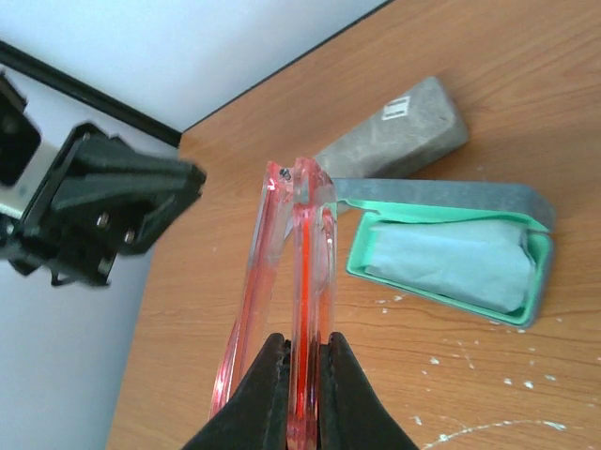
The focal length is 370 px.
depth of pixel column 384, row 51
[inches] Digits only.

17.0

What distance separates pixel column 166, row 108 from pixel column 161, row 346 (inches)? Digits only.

19.1

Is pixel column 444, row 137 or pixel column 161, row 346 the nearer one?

pixel column 444, row 137

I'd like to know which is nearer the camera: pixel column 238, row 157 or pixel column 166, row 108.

pixel column 238, row 157

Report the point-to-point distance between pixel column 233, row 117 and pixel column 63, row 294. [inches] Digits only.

17.5

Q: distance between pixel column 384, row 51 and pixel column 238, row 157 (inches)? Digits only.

11.0

